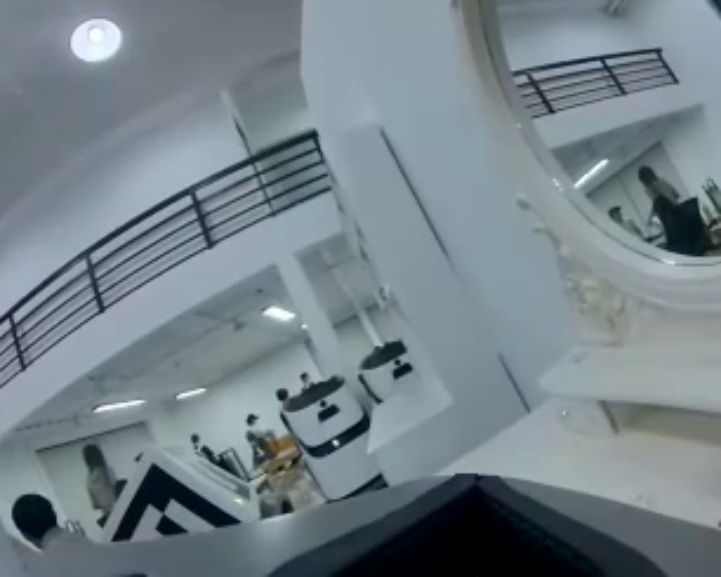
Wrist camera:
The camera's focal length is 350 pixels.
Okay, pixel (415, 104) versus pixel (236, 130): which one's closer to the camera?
pixel (415, 104)

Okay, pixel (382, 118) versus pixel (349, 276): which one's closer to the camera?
pixel (382, 118)

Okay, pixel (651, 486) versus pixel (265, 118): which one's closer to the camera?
pixel (651, 486)

